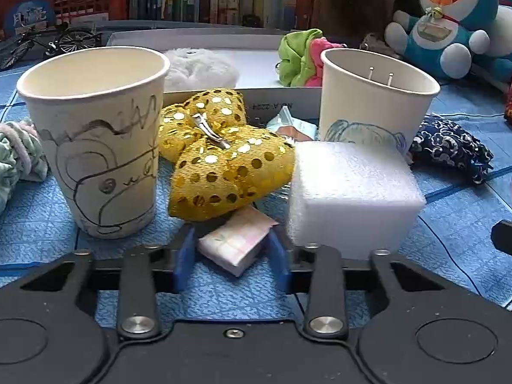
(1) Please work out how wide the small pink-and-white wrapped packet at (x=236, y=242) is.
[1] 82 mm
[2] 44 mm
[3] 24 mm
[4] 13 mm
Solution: 3
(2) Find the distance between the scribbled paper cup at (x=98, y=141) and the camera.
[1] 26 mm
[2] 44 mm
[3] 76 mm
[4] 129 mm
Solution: 4
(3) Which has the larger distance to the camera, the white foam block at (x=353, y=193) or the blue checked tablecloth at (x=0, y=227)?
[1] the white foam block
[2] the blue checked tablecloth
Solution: 2
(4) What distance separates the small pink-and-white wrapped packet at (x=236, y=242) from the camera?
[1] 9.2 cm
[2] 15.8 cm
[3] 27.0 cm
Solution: 2
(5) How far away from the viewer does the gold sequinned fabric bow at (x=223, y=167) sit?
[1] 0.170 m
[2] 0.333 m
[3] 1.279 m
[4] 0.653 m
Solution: 1
